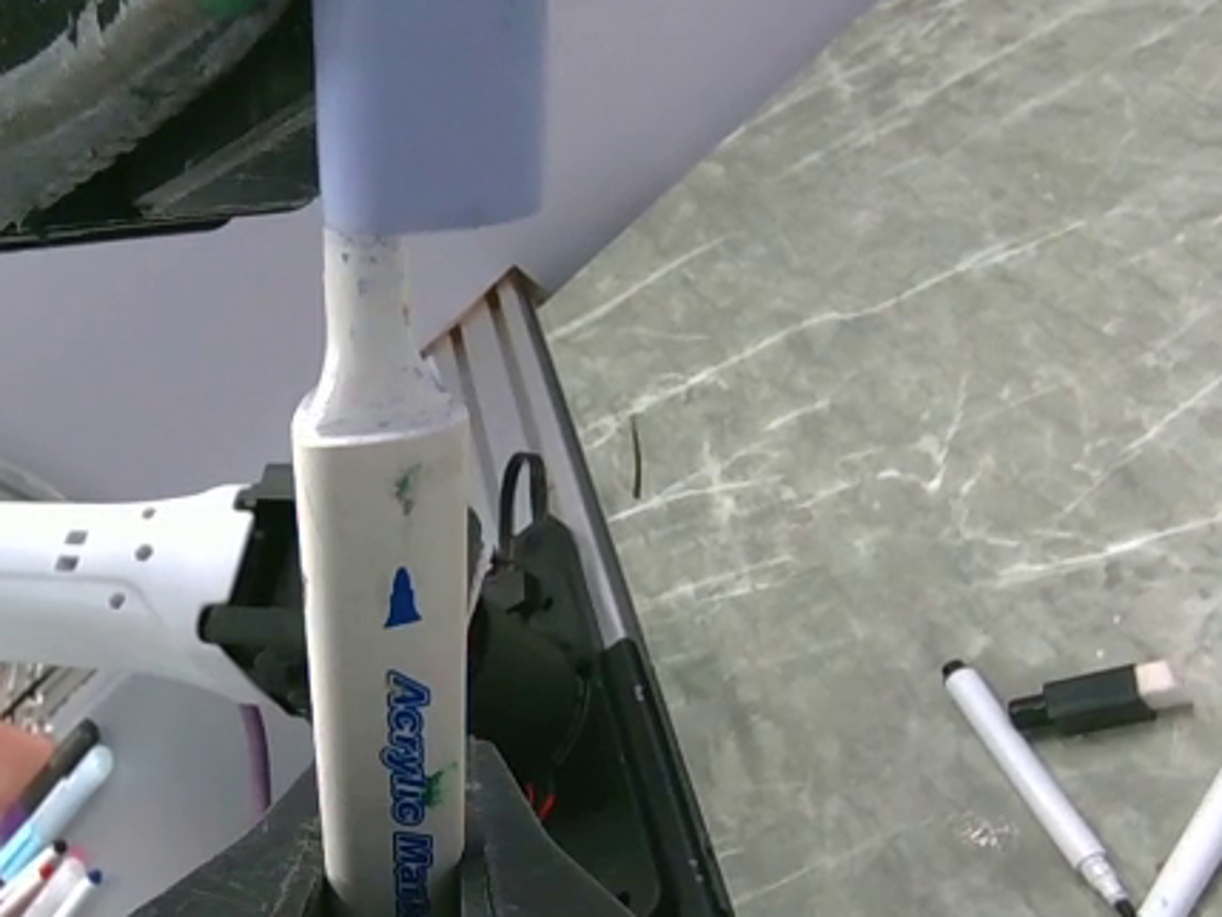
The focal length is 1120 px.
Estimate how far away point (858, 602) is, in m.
0.371
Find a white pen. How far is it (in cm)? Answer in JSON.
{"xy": [394, 650], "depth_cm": 9.1}
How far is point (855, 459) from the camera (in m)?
0.399
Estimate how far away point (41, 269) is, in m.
0.581
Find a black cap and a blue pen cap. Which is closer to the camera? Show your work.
Black cap: at (1095, 701), depth: about 29.1 cm
Blue pen cap: at (428, 78), depth: about 5.7 cm
Depths: 5.7 < 29.1
Closer: blue pen cap
